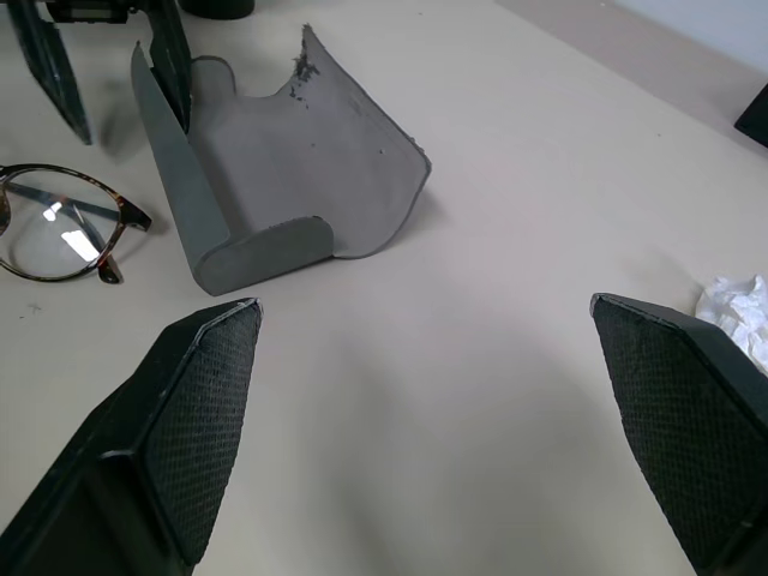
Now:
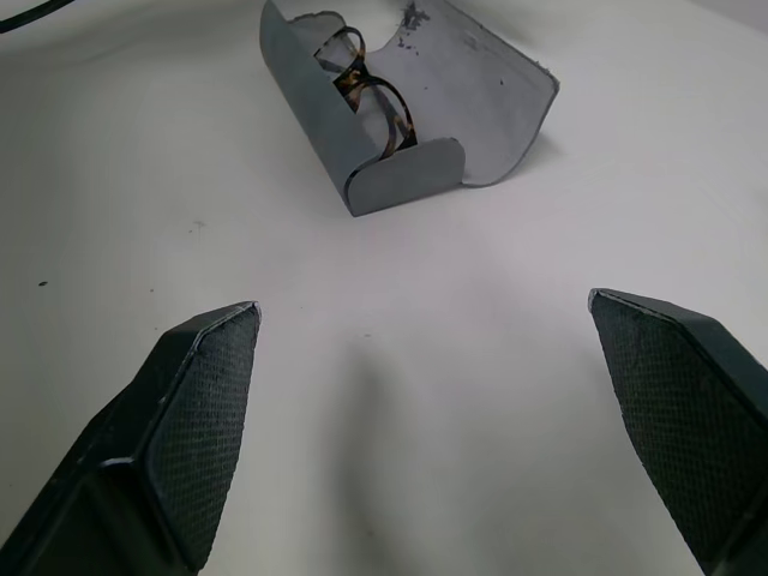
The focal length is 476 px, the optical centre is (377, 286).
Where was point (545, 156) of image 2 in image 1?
[428, 220]
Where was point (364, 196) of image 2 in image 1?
[220, 277]
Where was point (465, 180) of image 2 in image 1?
[336, 253]
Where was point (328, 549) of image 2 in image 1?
out of view
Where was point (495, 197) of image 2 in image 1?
[368, 271]
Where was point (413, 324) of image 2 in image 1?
[257, 428]
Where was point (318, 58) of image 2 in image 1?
[195, 112]
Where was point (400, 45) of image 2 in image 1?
[291, 94]
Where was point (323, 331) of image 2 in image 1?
hidden
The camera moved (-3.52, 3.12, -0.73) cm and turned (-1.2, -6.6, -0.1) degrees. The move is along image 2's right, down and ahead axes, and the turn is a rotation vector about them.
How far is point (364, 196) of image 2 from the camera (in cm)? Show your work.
Match in image 1: (220, 277)
Lens distortion: small
Without the rotation = (220, 277) rotated by (1.2, 6.6, 0.1) degrees = (279, 267)
Parallax in x = 279 - 364 = -85 px
Pixels from centre = 279 - 377 = -98 px
Depth = (focal length * move right - pixels from centre * move ahead) / parallax = (476 * (-3.52) - (-98) * (-0.73)) / (-85) = (-1675.52 - 71.54) / (-85) = -1747.06 / (-85) = 20.6 cm
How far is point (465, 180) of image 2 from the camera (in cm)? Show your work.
Match in image 1: (336, 253)
Lens distortion: small
Without the rotation = (336, 253) rotated by (1.2, 6.6, 0.1) degrees = (391, 243)
Parallax in x = 391 - 465 = -74 px
Pixels from centre = 391 - 377 = 14 px
Depth = (focal length * move right - pixels from centre * move ahead) / parallax = (476 * (-3.52) - 14 * (-0.73)) / (-74) = (-1675.52 - (-10.22)) / (-74) = -1665.3 / (-74) = 22.5 cm
